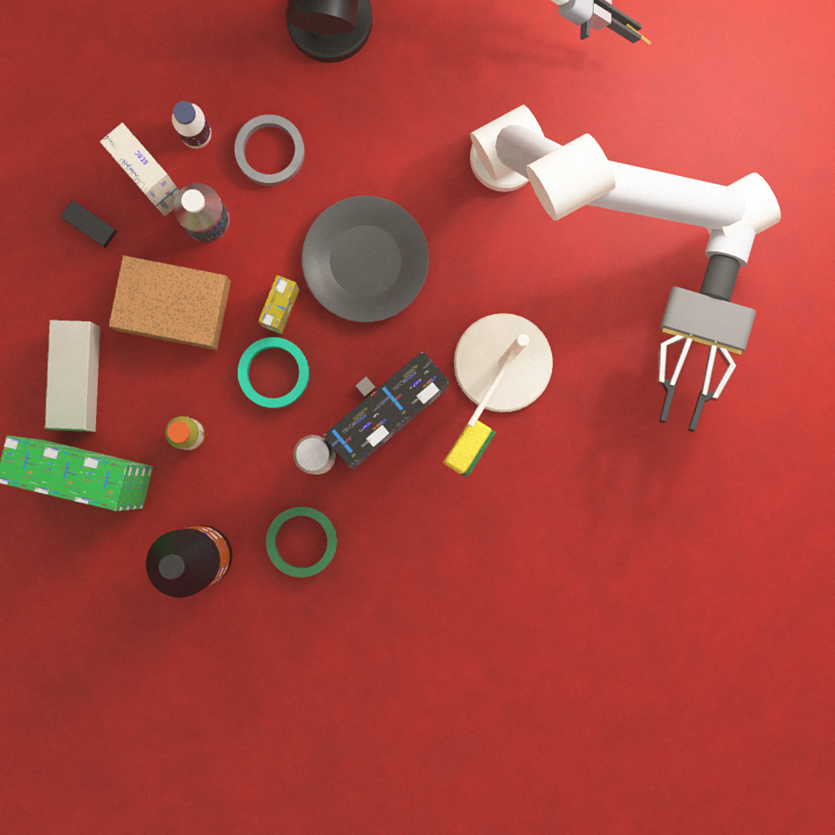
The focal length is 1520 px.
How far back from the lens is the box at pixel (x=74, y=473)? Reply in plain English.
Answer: The camera is 1.99 metres from the box at pixel (x=74, y=473).
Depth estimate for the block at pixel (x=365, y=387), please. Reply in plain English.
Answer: The depth is 2.20 metres.
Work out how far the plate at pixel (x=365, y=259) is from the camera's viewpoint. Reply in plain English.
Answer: Roughly 2.23 metres.
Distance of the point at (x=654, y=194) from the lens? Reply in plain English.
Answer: 1.93 metres, roughly.
